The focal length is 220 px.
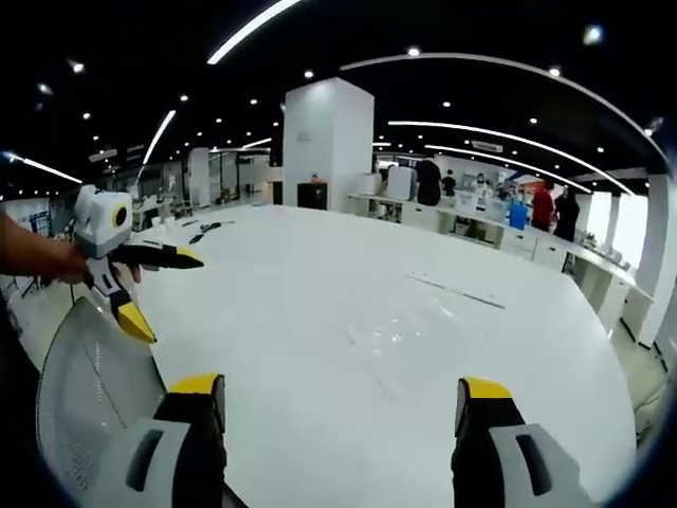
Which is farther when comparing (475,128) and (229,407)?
(475,128)

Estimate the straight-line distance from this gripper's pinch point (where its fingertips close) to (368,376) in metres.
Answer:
0.178

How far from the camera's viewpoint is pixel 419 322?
1.301ft

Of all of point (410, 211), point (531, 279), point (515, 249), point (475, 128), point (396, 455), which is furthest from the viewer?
point (475, 128)

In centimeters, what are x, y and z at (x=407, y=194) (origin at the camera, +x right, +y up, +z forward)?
(75.4, 88.0, 231.3)

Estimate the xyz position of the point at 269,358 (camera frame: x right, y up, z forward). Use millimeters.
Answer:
(-105, -126, 301)

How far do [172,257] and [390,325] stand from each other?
1.230ft

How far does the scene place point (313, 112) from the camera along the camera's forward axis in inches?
95.14

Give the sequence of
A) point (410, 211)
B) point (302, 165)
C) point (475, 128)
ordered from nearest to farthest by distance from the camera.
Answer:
point (410, 211)
point (302, 165)
point (475, 128)

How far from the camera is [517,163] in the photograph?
4.225 m

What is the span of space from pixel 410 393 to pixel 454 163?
21.292 ft

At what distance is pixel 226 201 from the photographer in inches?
214.42

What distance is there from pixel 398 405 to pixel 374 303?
0.795ft

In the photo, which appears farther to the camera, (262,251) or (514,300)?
(262,251)

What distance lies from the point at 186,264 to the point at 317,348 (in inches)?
9.43

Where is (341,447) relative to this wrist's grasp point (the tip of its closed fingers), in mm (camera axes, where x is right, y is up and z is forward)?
(-10, -130, 57)

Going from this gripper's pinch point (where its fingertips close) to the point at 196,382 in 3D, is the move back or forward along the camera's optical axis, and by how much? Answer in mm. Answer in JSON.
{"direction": "back", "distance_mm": 47}

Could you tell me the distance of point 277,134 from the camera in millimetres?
3264

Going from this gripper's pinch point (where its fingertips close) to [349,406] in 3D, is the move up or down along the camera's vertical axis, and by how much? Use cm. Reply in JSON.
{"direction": "down", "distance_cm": 10.7}

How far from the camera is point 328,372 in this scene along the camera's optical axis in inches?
11.33

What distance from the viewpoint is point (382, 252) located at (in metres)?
0.746

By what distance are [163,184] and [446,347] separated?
7.155 metres

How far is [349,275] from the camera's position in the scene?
22.36 inches

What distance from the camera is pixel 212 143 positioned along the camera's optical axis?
190.51 inches

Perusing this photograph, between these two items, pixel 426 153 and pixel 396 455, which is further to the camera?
pixel 426 153

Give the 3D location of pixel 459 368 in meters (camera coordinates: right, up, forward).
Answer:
(0.182, -0.147, 0.285)

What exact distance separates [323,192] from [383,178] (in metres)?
0.799
